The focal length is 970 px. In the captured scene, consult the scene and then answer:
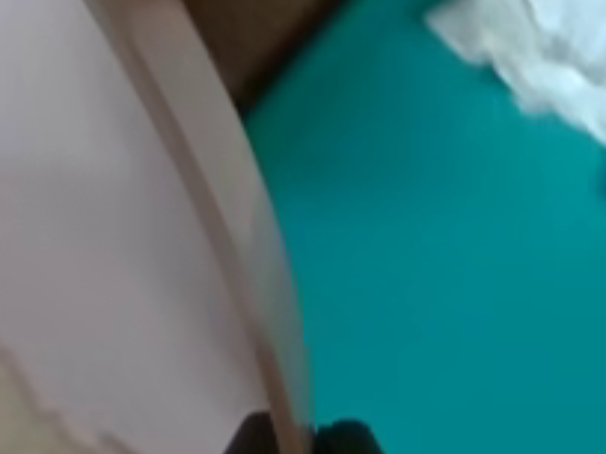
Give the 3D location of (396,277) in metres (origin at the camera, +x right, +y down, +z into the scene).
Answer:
(0.026, 0.014, 0.275)

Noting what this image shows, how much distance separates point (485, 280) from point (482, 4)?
0.08m

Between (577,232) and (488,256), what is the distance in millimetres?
25

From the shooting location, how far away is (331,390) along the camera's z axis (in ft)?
0.94

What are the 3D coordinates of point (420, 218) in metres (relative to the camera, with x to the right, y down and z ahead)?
(0.033, -0.003, 0.269)

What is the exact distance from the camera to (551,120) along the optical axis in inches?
10.20

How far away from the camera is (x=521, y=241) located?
10.64 inches

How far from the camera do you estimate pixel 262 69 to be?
25.9cm

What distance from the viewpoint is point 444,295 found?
0.28 meters

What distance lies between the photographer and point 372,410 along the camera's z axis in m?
0.29

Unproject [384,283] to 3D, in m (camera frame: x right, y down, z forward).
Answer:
(0.023, 0.015, 0.276)

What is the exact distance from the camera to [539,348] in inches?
11.02

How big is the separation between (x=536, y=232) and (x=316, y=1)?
8.8cm

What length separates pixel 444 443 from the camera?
0.29 metres

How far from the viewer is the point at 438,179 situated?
0.872 feet
